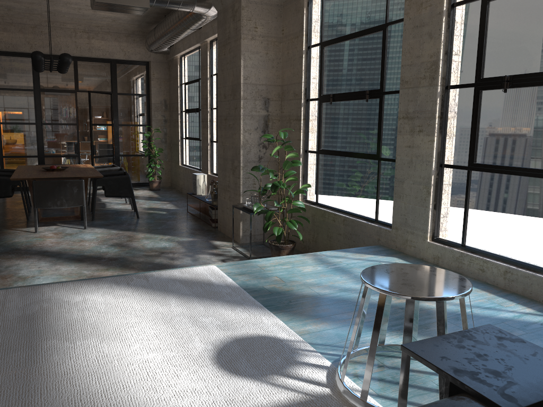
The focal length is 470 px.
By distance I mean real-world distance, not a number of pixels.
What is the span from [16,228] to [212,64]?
445 centimetres

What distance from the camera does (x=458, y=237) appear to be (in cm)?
374

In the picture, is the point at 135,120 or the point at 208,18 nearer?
the point at 208,18

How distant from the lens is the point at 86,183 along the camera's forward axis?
7.73 m

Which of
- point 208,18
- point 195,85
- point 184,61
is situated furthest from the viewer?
point 184,61

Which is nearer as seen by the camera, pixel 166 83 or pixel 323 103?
pixel 323 103

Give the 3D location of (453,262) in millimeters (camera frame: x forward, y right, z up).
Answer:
(3721, 1437, -464)

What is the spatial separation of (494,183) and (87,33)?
10.2 meters

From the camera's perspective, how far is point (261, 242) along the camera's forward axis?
6.38m

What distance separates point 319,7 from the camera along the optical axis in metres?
5.42

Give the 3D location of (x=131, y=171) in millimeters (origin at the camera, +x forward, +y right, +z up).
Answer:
(11961, -3567, 816)

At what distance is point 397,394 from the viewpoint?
1.97m

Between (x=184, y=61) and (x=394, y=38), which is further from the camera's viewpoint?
(x=184, y=61)

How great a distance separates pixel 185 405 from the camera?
1.86m

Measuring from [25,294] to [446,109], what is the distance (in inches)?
133

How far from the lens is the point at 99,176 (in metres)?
7.38

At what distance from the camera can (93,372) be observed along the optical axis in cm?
209

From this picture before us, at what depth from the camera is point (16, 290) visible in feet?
10.2

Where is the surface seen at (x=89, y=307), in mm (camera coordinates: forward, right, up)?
(2841, -1100, -630)

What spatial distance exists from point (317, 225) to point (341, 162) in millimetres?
842

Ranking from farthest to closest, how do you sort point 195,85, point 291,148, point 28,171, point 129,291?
point 195,85 → point 28,171 → point 291,148 → point 129,291

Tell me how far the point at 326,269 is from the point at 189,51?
781 cm

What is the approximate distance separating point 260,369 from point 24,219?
6837mm
